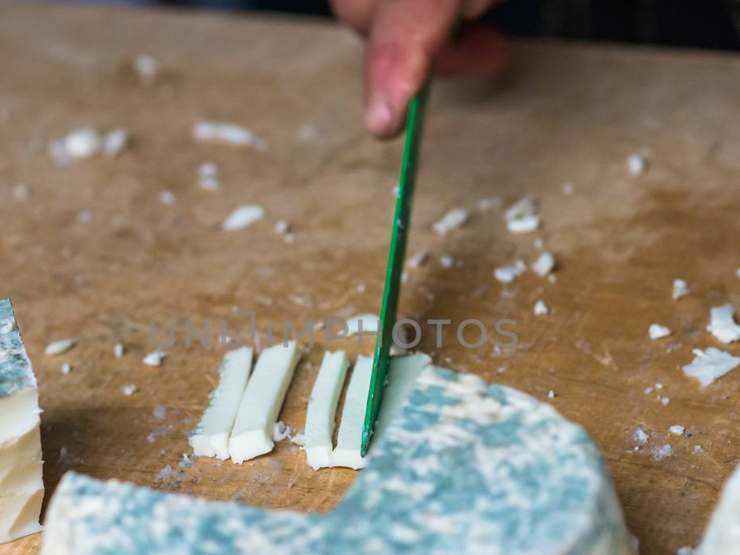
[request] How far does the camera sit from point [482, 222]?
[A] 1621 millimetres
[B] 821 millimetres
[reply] B
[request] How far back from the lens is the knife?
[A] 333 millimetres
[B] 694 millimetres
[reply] B
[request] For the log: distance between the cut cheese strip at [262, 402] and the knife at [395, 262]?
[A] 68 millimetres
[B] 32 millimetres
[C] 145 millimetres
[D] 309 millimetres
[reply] A
